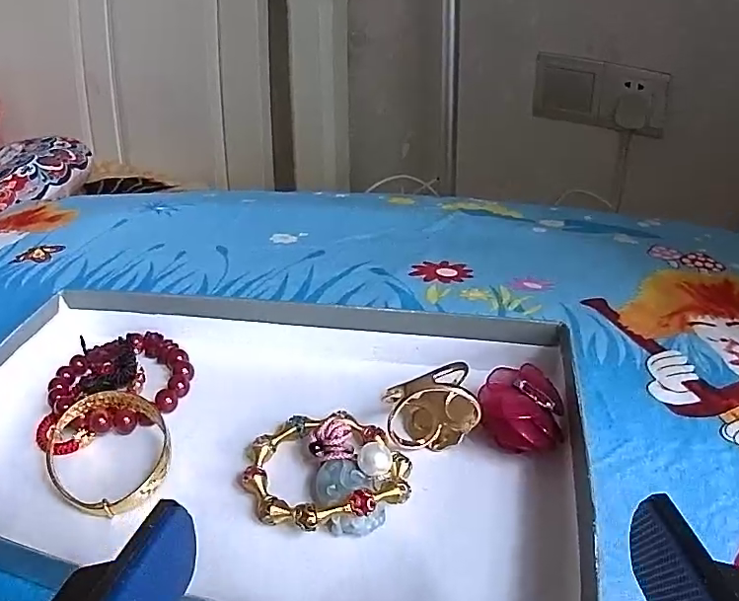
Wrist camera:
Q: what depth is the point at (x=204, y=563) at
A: Relative to the camera, the point at (x=204, y=563) sits at a depth of 20.9 centimetres.
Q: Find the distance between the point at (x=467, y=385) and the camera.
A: The depth of the point at (x=467, y=385) is 29.6 centimetres.
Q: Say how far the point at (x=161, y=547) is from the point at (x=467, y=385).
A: distance from the point at (x=161, y=547) to the point at (x=467, y=385) is roughly 21.7 centimetres
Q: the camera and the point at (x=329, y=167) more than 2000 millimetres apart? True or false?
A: False.
